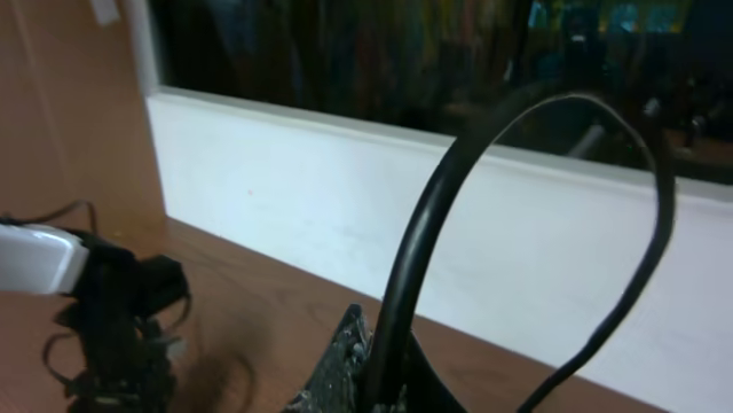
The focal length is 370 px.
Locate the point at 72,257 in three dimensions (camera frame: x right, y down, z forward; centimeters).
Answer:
(-27.1, 4.9, 34.3)

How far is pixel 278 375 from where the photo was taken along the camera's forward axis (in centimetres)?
64.8

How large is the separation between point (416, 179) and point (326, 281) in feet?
1.182

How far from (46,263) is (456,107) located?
2.110 ft

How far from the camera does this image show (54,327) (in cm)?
71.6

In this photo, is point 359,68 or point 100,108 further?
point 100,108

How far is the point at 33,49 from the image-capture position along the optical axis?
0.775m

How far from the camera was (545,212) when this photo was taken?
61.3 cm

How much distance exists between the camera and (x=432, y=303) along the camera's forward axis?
30.67 inches

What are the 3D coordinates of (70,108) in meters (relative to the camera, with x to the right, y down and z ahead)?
(-0.683, -0.225, 0.857)

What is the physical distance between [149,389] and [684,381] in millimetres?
794

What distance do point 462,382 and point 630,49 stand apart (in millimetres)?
606

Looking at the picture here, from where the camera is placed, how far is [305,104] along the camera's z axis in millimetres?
862

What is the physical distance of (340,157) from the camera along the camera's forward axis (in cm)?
76.3

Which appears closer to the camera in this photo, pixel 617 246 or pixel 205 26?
pixel 617 246

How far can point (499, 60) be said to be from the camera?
0.648 m

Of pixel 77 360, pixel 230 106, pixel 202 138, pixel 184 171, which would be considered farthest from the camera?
pixel 184 171

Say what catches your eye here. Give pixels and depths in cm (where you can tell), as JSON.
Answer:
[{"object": "white wall", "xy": [345, 172], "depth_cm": 77.1}, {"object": "black cable", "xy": [458, 185]}]
